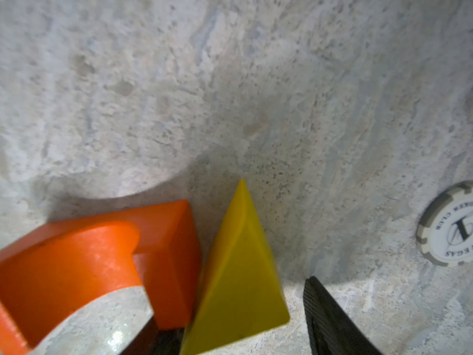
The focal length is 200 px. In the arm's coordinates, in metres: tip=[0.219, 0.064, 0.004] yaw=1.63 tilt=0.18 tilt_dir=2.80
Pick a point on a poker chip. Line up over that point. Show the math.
Poker chip: at (461, 223)
Spot straight below the gripper: (242, 285)
Error right in the picture: about 0.102 m
Error up in the picture: about 0.030 m
Picture right, in the arm's axes = (cos(yaw), sin(yaw)) = (cos(1.63), sin(1.63)) = (-0.059, 0.998)
Picture up, in the arm's axes = (-sin(yaw), cos(yaw)) = (-0.998, -0.059)
Move = error right * picture right + error up * picture up = 0.102 * (-0.059, 0.998) + 0.030 * (-0.998, -0.059) = (-0.036, 0.100) m
New position = tip + move = (0.219, 0.064) + (-0.036, 0.100) = (0.183, 0.164) m
Distance to move = sqrt((-0.036)^2 + 0.100^2) = 0.106 m
Lined up to begin with (within 0.02 m)? 0.106 >= 0.02, so no
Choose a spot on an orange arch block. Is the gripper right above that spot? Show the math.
Orange arch block: at (76, 260)
Spot straight below the gripper: (242, 285)
Error right in the picture: about -0.057 m
Error up in the picture: about 0.031 m
Picture right, in the arm's axes = (cos(yaw), sin(yaw)) = (cos(1.63), sin(1.63)) = (-0.059, 0.998)
Picture up, in the arm's axes = (-sin(yaw), cos(yaw)) = (-0.998, -0.059)
Move = error right * picture right + error up * picture up = -0.057 * (-0.059, 0.998) + 0.031 * (-0.998, -0.059) = (-0.028, -0.059) m
New position = tip + move = (0.219, 0.064) + (-0.028, -0.059) = (0.191, 0.005) m
Distance to move = sqrt((-0.028)^2 + (-0.059)^2) = 0.065 m
Lined up (within 0.02 m)? 0.065 >= 0.02, so no
